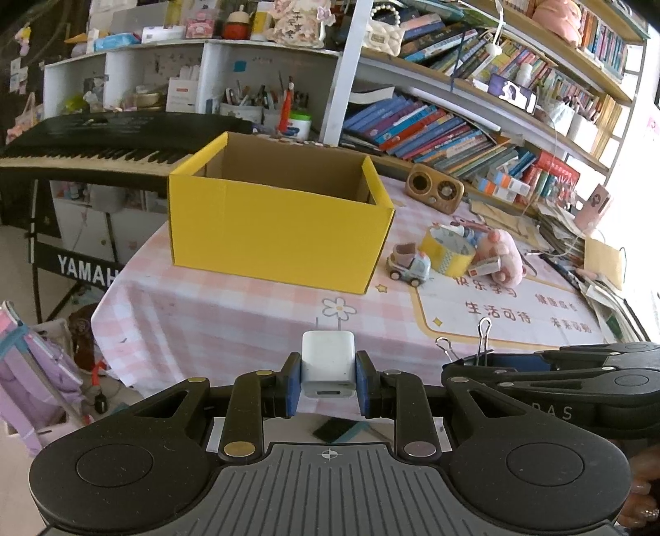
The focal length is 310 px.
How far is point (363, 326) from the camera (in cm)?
33.6
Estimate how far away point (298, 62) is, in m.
0.840
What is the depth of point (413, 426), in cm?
6.8
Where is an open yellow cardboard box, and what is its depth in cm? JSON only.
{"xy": [281, 223], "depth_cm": 31.1}
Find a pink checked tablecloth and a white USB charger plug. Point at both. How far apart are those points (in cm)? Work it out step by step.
Pink checked tablecloth: pixel (231, 313), depth ≈ 32.2 cm
White USB charger plug: pixel (328, 363), depth ≈ 13.3 cm
Offset across the image ≈ 10.7 cm
Depth offset = 32.2 - 13.3 = 18.9 cm
Straight-line distance = √(offset across the image² + depth offset²) = √(10.7² + 18.9²) = 21.7 cm
